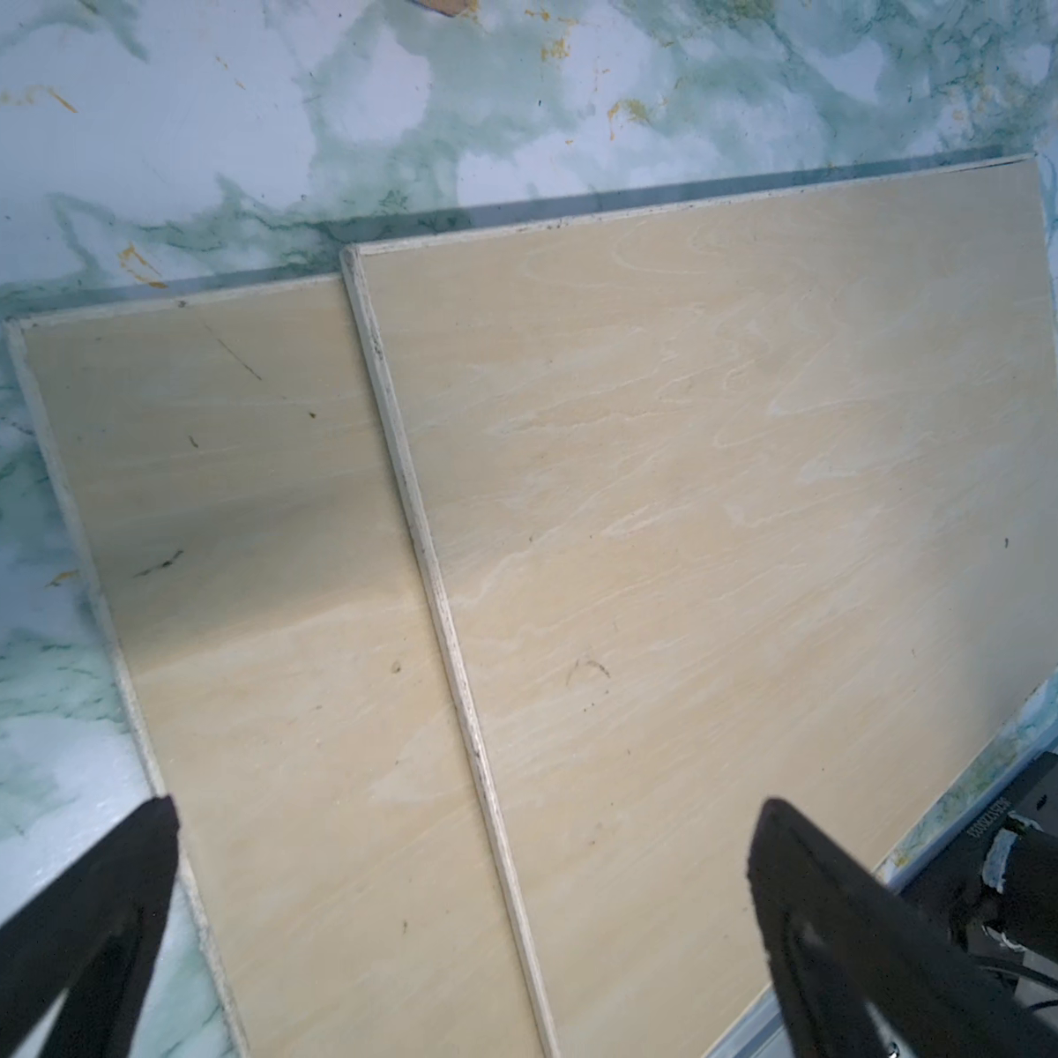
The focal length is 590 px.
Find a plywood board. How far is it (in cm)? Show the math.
Location: (204, 402)
Opposite edges: (144, 724), (435, 647)
Apparent size = √((435 − 144)² + (724 − 647)²) = 301 px
Actual size ≈ 8.1 cm
Depth = focal length × actual size ÷ apparent size = 590 × 8.1 ÷ 301 = 15.9 cm
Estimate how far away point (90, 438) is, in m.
0.14
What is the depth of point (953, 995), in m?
0.06
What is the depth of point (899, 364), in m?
0.30
